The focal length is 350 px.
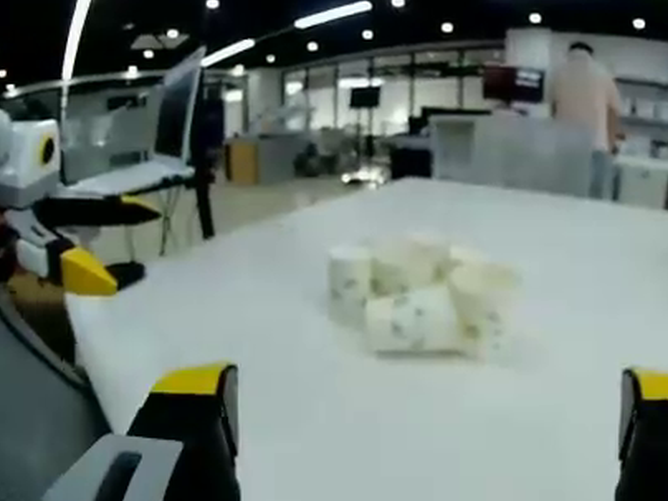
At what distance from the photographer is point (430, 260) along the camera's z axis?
14.49 inches

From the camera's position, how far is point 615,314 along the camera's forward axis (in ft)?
1.080

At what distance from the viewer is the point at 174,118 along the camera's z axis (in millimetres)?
677

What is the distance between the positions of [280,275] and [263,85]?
5.735 metres

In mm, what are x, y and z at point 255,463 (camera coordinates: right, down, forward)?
(-69, 160, 228)

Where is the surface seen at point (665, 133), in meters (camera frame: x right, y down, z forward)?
(4.237, -1.496, 2.843)

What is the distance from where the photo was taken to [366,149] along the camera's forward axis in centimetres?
556.6

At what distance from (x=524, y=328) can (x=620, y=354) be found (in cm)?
11.8

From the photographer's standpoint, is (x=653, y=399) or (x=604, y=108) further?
(x=604, y=108)

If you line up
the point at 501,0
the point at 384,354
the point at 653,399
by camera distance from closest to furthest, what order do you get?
the point at 653,399, the point at 384,354, the point at 501,0

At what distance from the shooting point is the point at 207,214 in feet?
2.793

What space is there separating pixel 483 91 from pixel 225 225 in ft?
9.240

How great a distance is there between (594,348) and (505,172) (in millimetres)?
917

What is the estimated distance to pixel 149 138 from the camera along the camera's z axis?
5587 mm

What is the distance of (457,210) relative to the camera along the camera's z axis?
2.735 feet

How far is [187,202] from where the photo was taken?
460.1 centimetres

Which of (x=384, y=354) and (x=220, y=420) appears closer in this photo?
(x=220, y=420)

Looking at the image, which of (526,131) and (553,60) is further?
(553,60)

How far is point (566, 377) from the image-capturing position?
0.859ft

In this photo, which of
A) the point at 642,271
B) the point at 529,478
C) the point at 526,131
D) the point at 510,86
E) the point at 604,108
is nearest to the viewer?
the point at 529,478

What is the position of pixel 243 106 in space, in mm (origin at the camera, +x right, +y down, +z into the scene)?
(-1604, -2305, 5387)

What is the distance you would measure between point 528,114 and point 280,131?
12.980ft

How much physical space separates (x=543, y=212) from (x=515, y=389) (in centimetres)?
67.1
